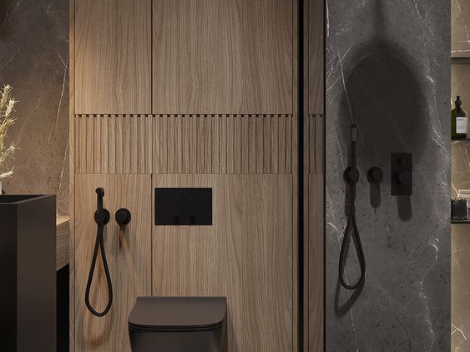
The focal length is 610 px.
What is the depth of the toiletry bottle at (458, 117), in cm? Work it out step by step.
Edges: (459, 95), (459, 139)
Physical size ≈ 19.4 cm
Size in pixels = 139 - 95 = 44 px
Depth = focal length × physical size / size in pixels = 610 × 19.4 / 44 = 269.0 cm
